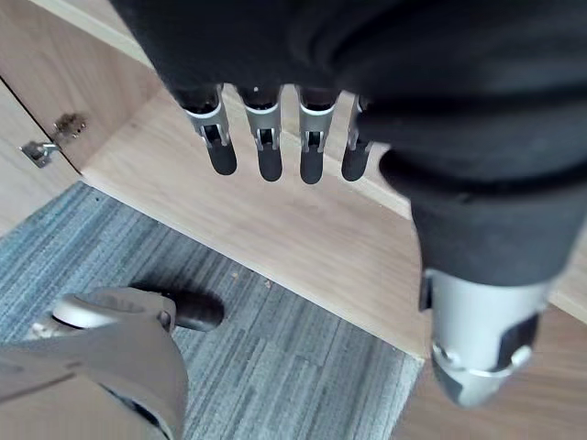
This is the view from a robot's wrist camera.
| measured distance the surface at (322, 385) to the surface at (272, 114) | 59.4 cm. |
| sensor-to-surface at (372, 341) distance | 64.4 cm. |
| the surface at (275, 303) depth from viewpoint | 61.1 cm. |
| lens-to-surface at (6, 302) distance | 48.3 cm. |
